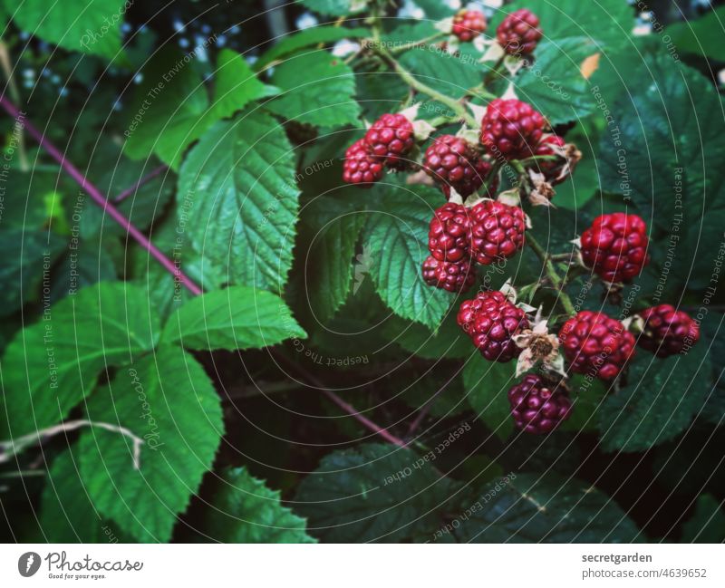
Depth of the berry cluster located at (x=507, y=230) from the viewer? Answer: Approximately 0.19 meters
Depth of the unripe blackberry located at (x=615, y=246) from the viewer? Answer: Approximately 0.19 meters
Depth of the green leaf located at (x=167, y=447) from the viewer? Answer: Approximately 0.21 meters
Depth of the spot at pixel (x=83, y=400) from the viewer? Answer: Approximately 0.22 meters
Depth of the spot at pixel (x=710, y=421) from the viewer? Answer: Approximately 0.23 meters
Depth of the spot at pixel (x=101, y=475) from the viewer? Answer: Approximately 0.21 meters
